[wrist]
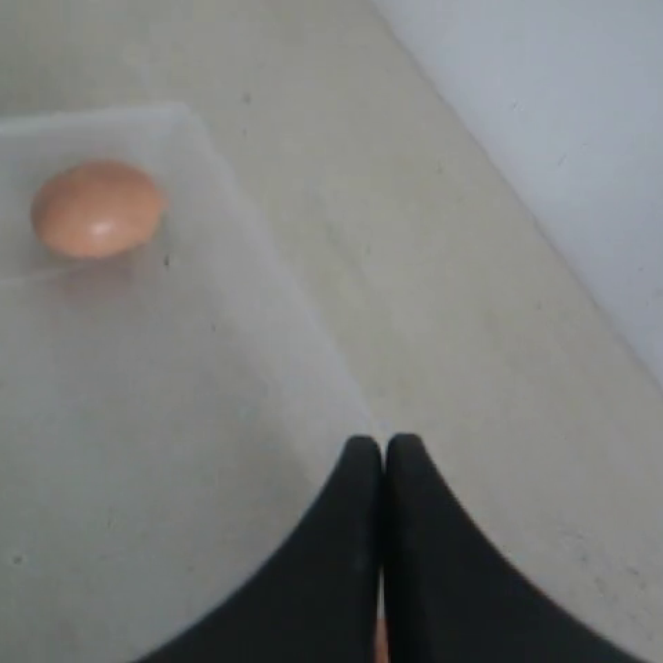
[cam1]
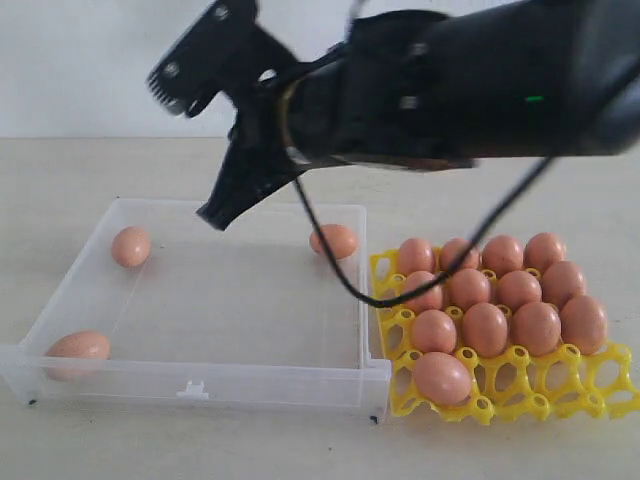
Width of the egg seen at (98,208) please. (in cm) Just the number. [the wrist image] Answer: 5.8
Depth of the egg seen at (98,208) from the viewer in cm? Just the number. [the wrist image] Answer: 29.7
